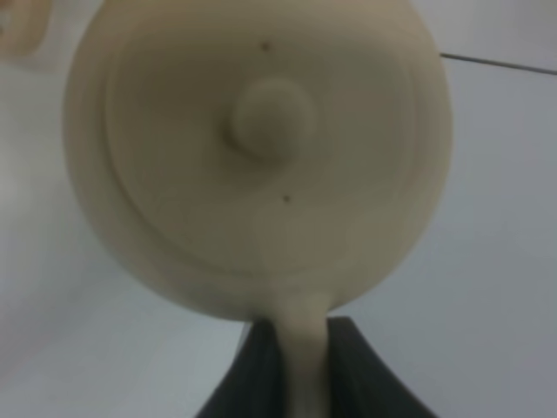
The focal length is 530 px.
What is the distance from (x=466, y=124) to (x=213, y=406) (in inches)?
9.39

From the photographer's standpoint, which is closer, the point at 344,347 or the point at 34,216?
the point at 344,347

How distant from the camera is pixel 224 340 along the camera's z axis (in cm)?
34.2

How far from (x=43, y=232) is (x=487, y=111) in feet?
0.73

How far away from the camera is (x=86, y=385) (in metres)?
0.25

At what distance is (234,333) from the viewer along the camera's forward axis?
0.35 meters

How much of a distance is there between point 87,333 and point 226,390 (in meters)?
0.17

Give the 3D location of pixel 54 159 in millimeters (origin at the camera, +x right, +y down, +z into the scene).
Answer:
(-84, -19, 198)

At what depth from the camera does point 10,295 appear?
198 millimetres

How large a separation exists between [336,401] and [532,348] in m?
0.24

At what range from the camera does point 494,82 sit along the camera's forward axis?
280 mm

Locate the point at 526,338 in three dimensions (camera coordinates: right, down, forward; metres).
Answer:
(0.138, 0.072, 0.300)

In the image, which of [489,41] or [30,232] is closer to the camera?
[30,232]

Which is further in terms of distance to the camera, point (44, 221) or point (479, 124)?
point (479, 124)

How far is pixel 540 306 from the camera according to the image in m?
0.30

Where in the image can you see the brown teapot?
[262,148]

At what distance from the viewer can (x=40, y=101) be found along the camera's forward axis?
18.6 centimetres

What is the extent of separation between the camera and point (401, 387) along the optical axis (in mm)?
87
